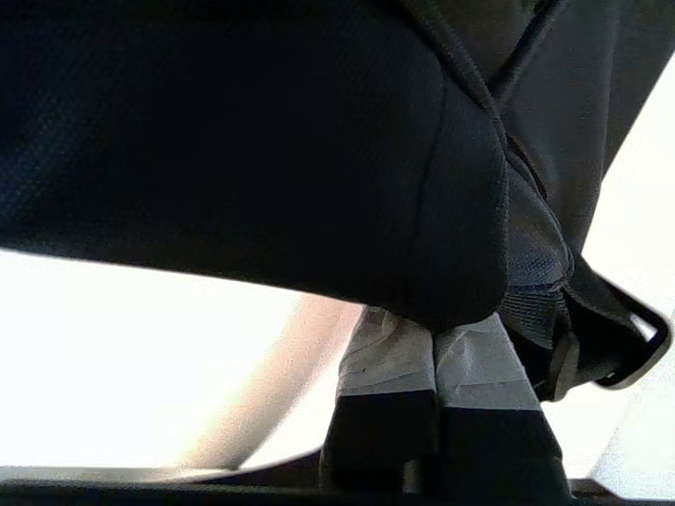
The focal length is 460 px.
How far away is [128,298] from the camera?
0.552 ft

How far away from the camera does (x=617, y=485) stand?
514 mm

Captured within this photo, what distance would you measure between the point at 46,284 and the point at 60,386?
40 mm

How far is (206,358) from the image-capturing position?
195 mm

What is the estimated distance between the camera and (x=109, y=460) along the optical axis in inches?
7.35

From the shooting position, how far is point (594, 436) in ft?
1.696

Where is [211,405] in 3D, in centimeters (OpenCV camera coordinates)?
(-5.5, 6.8, 20.5)

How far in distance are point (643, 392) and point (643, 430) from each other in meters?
0.046

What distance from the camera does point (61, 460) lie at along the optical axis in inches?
6.91

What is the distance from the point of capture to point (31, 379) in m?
0.161

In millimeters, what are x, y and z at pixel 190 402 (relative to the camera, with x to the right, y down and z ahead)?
(-62, 64, 198)

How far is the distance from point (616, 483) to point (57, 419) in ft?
1.963

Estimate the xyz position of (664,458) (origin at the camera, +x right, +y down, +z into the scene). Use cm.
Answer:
(38.2, 24.1, 49.2)

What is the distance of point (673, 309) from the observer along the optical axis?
1.786 feet

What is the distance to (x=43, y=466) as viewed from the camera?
0.173 m

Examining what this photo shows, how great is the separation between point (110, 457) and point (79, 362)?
46 mm
